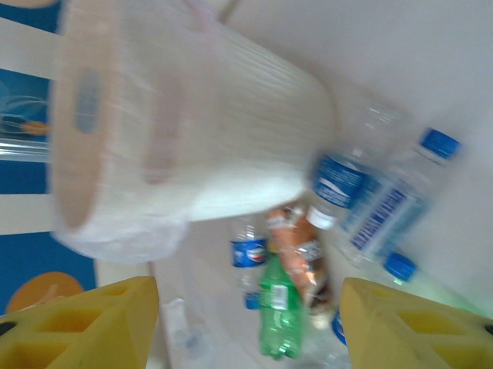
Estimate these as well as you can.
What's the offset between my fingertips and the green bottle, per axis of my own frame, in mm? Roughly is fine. Right 46 millimeters, then down 261 millimeters, then forward 225 millimeters
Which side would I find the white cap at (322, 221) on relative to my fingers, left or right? Right
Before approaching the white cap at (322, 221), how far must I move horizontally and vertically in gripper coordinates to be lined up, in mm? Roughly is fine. Right 92 millimeters, then down 138 millimeters
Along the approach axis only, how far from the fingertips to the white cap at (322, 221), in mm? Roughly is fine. Roughly 248 millimeters
